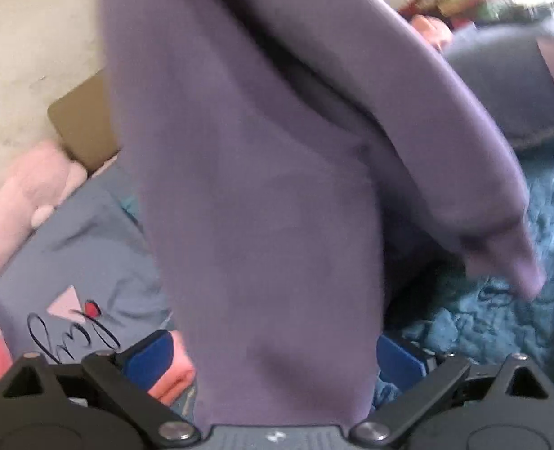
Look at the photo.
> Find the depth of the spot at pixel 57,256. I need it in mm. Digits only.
743
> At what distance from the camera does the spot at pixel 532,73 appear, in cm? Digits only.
26.8
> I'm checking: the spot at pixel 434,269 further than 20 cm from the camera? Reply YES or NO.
YES
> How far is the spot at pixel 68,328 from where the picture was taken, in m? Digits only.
0.717
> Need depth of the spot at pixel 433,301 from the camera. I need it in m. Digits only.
0.318
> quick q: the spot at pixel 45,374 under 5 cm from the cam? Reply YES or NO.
NO
